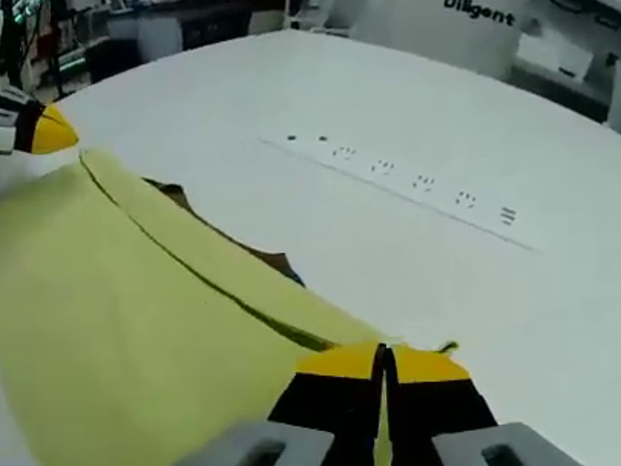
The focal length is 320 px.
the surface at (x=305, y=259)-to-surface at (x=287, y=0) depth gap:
70.4 inches.
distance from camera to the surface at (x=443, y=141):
13.7 inches.
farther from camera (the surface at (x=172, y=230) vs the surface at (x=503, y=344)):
The surface at (x=172, y=230).
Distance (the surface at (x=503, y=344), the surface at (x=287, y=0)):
102.5 inches.
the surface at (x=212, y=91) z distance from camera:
16.9 inches.
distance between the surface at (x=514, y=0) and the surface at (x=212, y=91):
89.4 inches.
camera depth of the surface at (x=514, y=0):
57.1 inches.
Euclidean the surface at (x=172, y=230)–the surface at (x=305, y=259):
3.8 inches.
